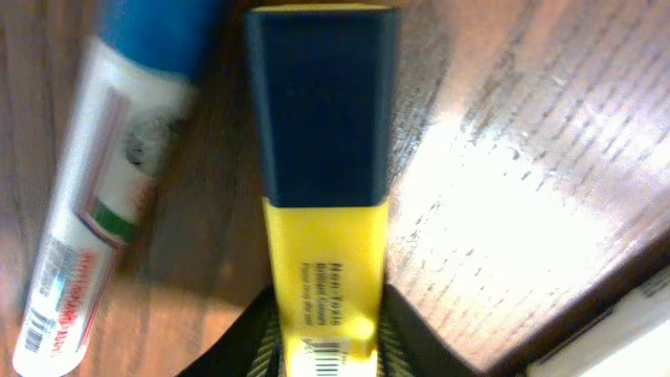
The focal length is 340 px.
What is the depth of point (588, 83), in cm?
6.9
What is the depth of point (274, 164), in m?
0.062
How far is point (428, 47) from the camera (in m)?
0.066
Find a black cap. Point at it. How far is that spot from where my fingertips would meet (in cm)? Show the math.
Where the fingertips would meet: pixel (331, 311), depth ≈ 9.5 cm
Black cap: pixel (321, 51), depth ≈ 5.3 cm
Forward = object depth − fingertip depth = 5.3 − 9.5 = -4.2 cm
Right of the fingertips ≈ -0.1 cm
Down from the fingertips ≈ -5.6 cm
Straight-line distance = √(forward² + right² + down²) = √((-4.2)² + (-0.1)² + (-5.6)²) = 7.0 cm
